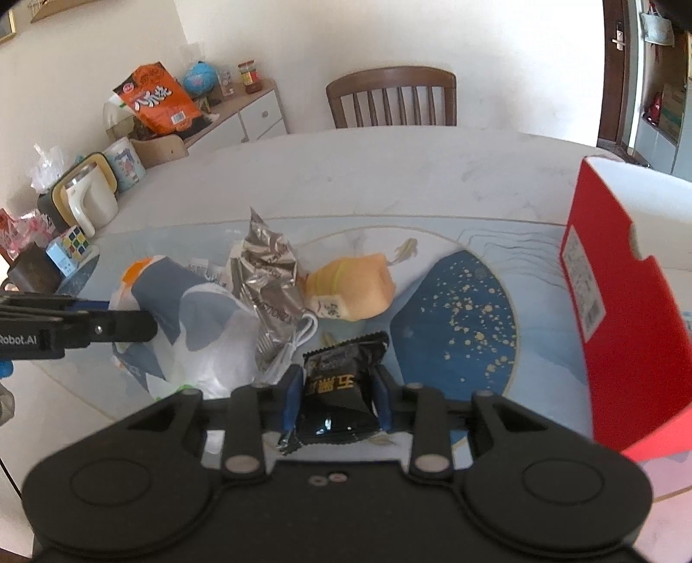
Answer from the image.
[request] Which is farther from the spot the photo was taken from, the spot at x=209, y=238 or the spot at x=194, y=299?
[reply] The spot at x=209, y=238
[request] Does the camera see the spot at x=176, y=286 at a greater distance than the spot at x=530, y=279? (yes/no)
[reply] No
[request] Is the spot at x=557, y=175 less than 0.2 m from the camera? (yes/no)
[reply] No
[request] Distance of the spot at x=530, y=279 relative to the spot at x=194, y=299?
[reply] 0.268 m
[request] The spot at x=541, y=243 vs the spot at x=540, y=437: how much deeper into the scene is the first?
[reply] 0.226 m
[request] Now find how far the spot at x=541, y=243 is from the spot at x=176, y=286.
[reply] 0.324 m
